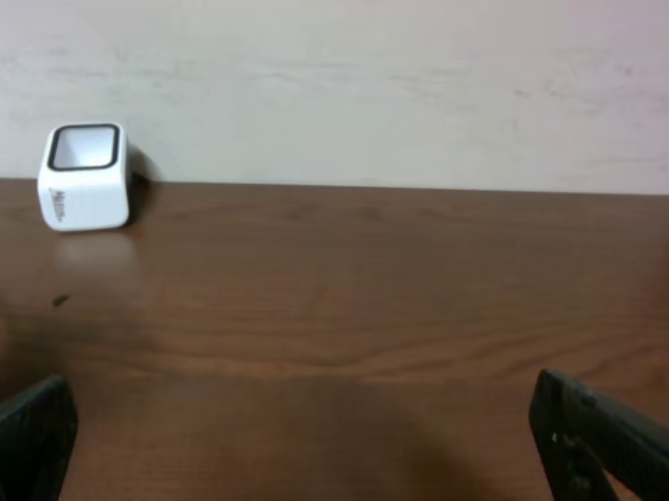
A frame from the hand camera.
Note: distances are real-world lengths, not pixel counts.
Q: How distant is point [420, 358] from point [134, 450]? Roughly is fine.
A: 0.20 m
Q: depth from camera for point [9, 330]
Roughly is fine.
A: 0.33 m
Q: i need the depth for point [406, 196]
Roughly is fine.
A: 0.59 m
Q: How far is point [285, 150] to point [576, 139]? Roughly is fine.
A: 0.37 m
